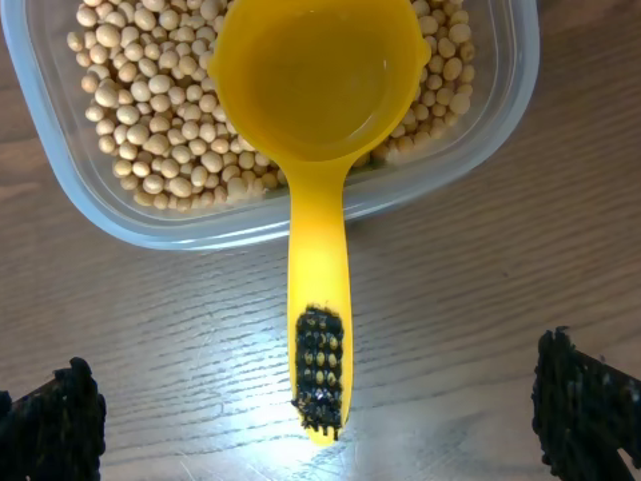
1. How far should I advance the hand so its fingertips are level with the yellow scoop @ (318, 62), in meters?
0.086
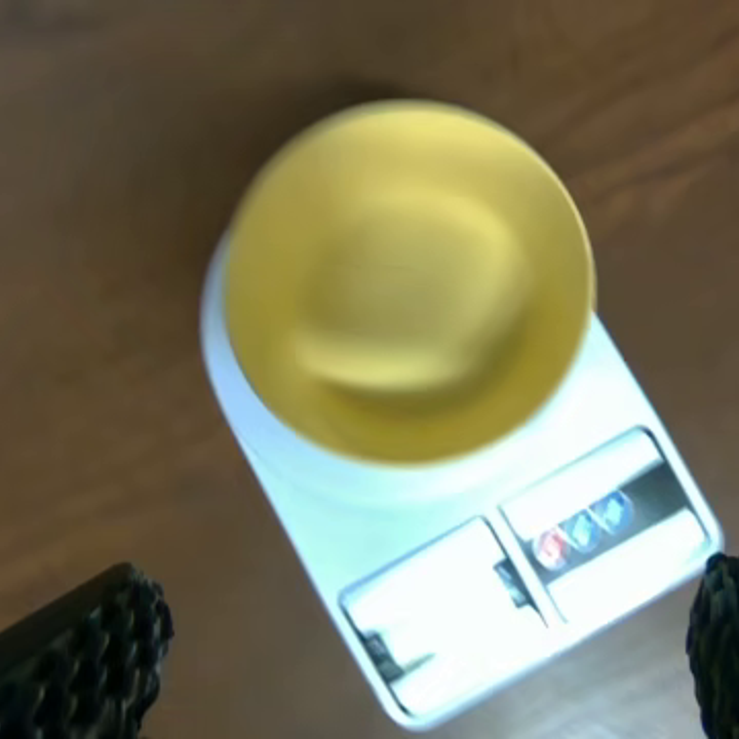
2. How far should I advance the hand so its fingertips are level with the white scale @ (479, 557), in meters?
0.133
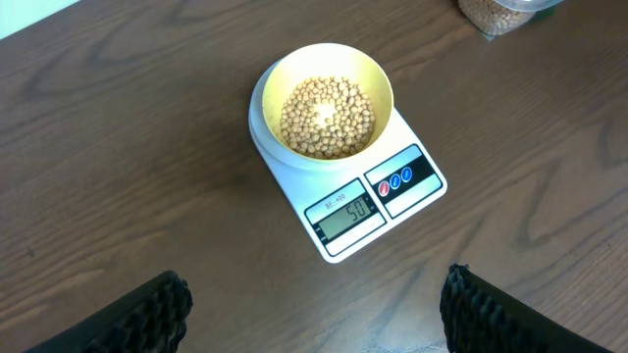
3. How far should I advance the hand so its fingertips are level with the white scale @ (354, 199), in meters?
0.213
